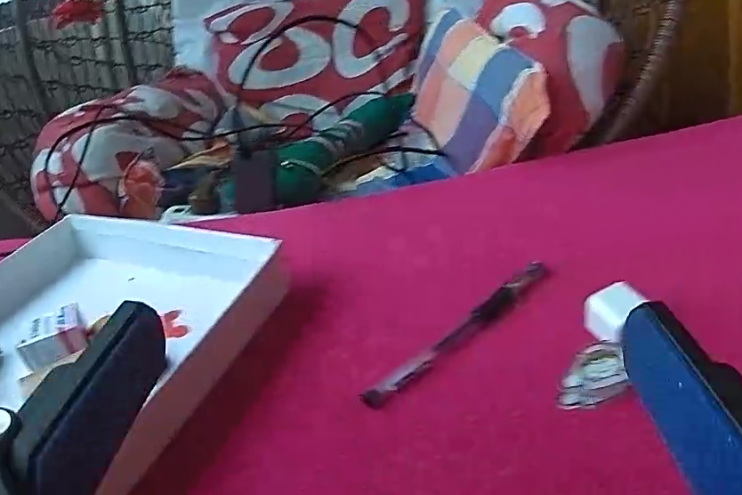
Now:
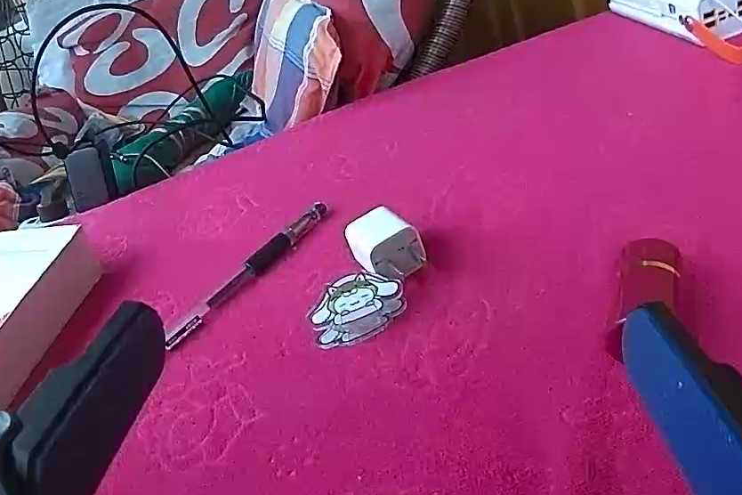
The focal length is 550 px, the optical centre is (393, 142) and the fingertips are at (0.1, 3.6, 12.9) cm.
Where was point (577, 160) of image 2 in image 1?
out of view
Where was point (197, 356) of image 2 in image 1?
[430, 402]
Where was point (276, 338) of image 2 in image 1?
[515, 394]
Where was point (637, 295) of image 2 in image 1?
out of view
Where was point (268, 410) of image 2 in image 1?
[520, 464]
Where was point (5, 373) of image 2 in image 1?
[191, 390]
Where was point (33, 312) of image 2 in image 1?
[227, 329]
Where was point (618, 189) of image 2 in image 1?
out of view
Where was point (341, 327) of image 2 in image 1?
[588, 392]
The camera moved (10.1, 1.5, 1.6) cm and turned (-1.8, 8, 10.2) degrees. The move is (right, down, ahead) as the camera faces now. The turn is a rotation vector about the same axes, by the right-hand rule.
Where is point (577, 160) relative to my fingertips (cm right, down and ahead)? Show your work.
In image 1: out of view, so can't triangulate
Depth ≈ 29.9 cm
Right of the camera ≈ 10.5 cm
Down from the camera ≈ 1.0 cm
Offset = (right, down, depth) - fingertips = (10.5, 1.0, 29.9) - (0.1, 3.6, 12.9) = (10.4, -2.6, 17.0) cm
Would closing now pinch that exact spot? no
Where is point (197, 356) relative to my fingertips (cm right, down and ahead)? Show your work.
In image 1: (430, 402)
Lens distortion: too large to triangulate
Depth ≈ 24.4 cm
Right of the camera ≈ -9.6 cm
Down from the camera ≈ 10.5 cm
Offset = (right, down, depth) - fingertips = (-9.6, 10.5, 24.4) - (0.1, 3.6, 12.9) = (-9.7, 6.9, 11.5) cm
Would closing now pinch that exact spot? no
